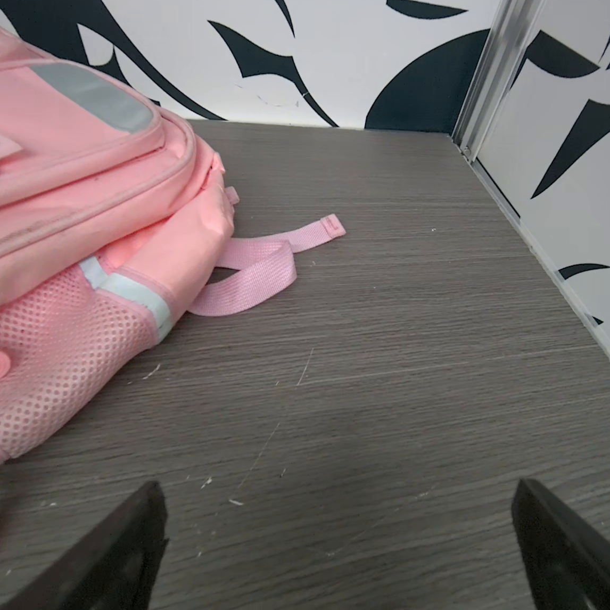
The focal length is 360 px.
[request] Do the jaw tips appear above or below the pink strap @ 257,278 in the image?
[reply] Below
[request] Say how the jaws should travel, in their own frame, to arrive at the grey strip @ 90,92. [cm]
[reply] left: 16 / up: 9 / forward: 20
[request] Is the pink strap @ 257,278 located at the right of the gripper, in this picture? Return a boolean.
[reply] False
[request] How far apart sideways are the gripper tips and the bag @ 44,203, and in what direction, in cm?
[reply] left: 15
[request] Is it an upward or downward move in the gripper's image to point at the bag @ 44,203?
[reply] up
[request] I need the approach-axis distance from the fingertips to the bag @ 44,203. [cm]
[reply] 12
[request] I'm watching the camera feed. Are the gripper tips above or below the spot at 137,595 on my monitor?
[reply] Above
